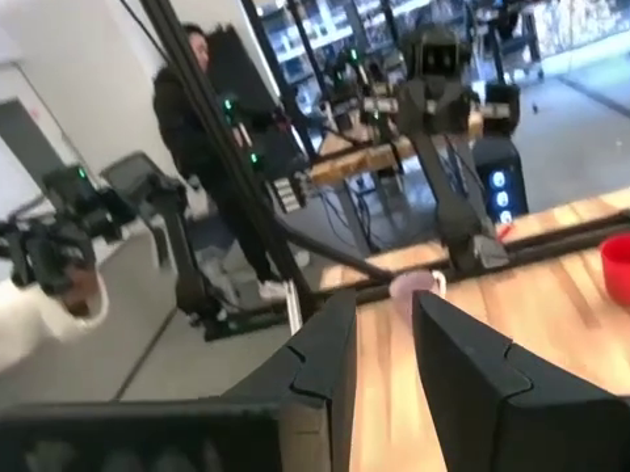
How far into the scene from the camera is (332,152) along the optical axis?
79.69 inches

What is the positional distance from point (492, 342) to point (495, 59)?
494.6 centimetres

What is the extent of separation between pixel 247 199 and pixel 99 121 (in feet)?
12.096

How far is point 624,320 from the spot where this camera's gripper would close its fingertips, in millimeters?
708

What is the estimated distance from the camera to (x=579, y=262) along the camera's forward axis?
77.0 centimetres

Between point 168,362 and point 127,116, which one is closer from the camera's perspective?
point 168,362

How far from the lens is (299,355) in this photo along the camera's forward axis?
2.76 inches

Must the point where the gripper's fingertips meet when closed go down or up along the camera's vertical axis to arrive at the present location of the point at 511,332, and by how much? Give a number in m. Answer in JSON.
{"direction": "down", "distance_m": 0.147}

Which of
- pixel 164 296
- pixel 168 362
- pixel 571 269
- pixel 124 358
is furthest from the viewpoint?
pixel 164 296

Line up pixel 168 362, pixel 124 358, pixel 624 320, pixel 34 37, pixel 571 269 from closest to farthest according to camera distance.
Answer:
pixel 624 320 < pixel 571 269 < pixel 168 362 < pixel 124 358 < pixel 34 37

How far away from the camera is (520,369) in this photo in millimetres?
65

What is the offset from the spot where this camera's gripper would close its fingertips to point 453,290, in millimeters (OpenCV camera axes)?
(263, 93, 747)

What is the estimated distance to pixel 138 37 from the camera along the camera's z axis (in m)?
3.613

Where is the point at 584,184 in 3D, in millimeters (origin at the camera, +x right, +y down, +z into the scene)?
(1673, -322, 2492)

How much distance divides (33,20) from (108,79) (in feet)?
2.272

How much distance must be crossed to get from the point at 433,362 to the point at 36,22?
4605 millimetres

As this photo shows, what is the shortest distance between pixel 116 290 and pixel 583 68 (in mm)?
5032

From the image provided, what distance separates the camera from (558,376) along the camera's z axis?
0.206 feet

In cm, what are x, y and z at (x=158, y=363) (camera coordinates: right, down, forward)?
(-91.9, 75.6, 261.6)

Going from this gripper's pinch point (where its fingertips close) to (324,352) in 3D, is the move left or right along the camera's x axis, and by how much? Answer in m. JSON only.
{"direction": "left", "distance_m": 0.019}

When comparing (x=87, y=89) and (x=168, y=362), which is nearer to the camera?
(x=168, y=362)

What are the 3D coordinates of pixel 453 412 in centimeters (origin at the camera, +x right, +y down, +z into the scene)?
(2.6, 3.3, 7.8)

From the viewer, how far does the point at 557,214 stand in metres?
0.914

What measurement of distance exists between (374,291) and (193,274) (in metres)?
0.407

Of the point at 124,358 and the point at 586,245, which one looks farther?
the point at 124,358

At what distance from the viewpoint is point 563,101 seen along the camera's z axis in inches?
144.26

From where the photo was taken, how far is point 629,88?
132.50 inches
